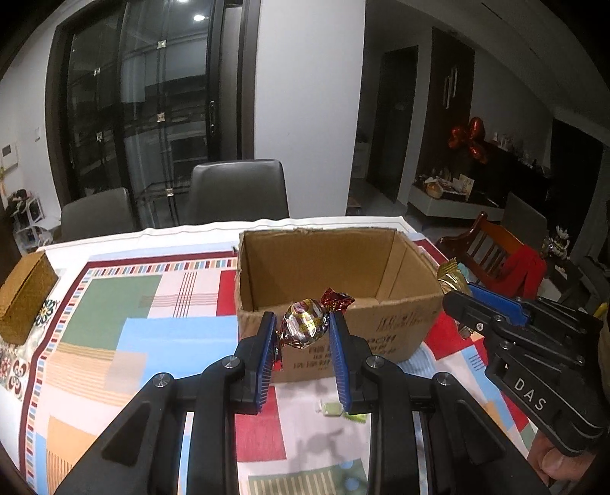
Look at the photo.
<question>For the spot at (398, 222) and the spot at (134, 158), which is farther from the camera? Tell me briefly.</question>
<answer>The spot at (134, 158) is the farther one.</answer>
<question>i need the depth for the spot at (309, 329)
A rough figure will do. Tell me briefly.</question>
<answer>Approximately 108 mm.</answer>
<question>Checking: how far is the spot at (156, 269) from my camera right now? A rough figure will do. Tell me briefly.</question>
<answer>450 mm, roughly.</answer>
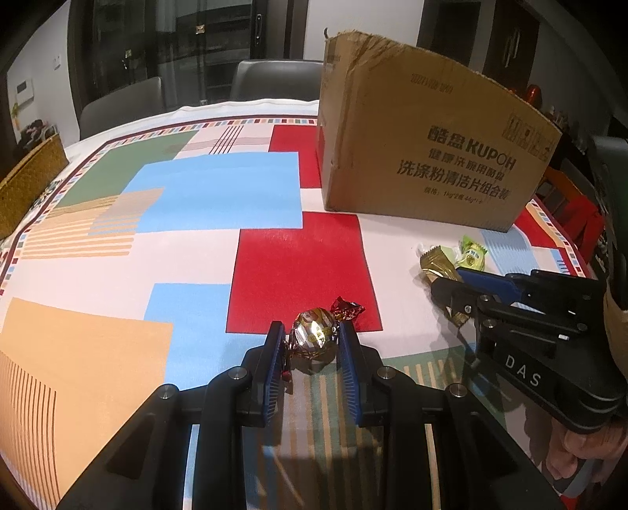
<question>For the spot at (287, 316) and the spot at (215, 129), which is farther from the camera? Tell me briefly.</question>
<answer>The spot at (215, 129) is the farther one.</answer>
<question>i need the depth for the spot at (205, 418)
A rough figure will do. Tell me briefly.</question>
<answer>Approximately 52 mm.</answer>
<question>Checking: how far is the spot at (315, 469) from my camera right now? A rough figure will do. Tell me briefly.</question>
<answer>88 mm, roughly.</answer>
